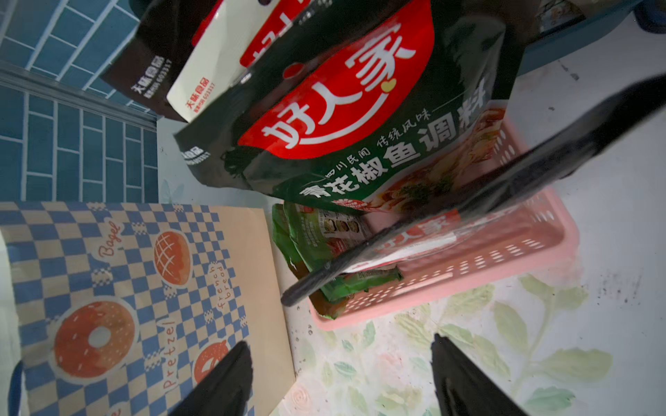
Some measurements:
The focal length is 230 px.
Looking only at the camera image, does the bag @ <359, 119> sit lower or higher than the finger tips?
The bag @ <359, 119> is higher in the camera image.
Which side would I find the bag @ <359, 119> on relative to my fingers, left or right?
For the bag @ <359, 119>, it's right.
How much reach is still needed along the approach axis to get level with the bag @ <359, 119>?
That'd be 8.2 cm.
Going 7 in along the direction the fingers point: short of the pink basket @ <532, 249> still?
nope
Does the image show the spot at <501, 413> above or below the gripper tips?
The spot at <501, 413> appears below the gripper tips in the image.
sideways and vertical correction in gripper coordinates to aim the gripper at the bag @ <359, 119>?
The alignment correction needed for the bag @ <359, 119> in the gripper frame is 1.3 cm right and 7.3 cm up.
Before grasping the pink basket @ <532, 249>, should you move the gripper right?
yep
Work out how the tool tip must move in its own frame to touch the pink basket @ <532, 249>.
Go 16.2 cm right, 2.2 cm down and 9.9 cm forward.
